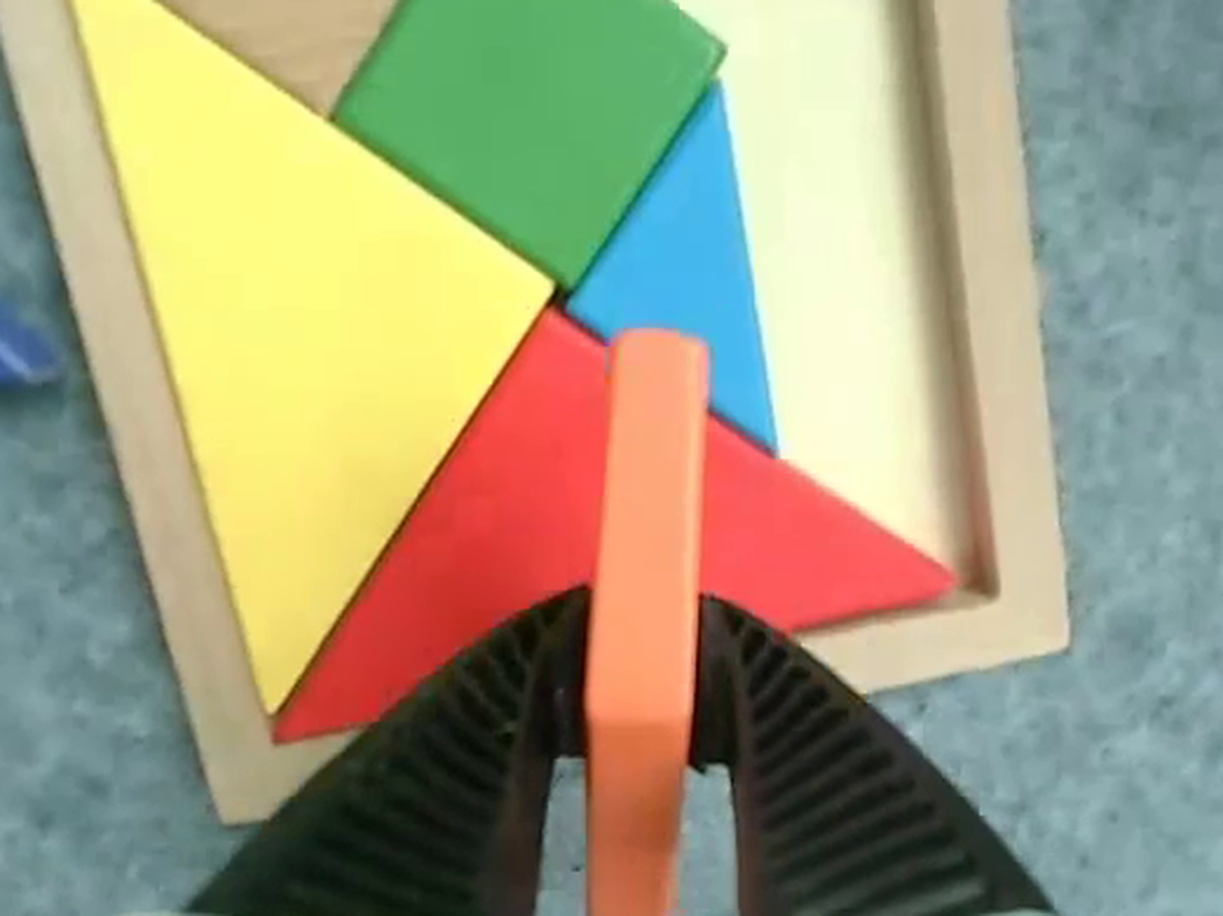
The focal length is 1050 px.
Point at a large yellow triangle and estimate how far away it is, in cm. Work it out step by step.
Location: (338, 315)
Edges: (160, 328), (489, 237)
Apparent size = sqrt((489 - 160)^2 + (328 - 237)^2) = 341 px
Real size: about 4.2 cm
Depth = focal length * real size / apparent size = 1050 * 4.2 / 341 = 12.9 cm
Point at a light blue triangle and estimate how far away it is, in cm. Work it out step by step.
Location: (671, 268)
Edges: (572, 293), (748, 266)
Apparent size = sqrt((748 - 572)^2 + (293 - 266)^2) = 178 px
Real size: about 2.3 cm
Depth = focal length * real size / apparent size = 1050 * 2.3 / 178 = 13.6 cm
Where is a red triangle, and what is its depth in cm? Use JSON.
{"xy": [500, 537], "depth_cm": 13.8}
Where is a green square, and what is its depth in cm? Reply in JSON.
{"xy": [530, 80], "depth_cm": 12.8}
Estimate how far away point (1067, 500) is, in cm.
15.5
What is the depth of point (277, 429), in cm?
13.3
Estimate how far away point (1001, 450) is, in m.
0.144
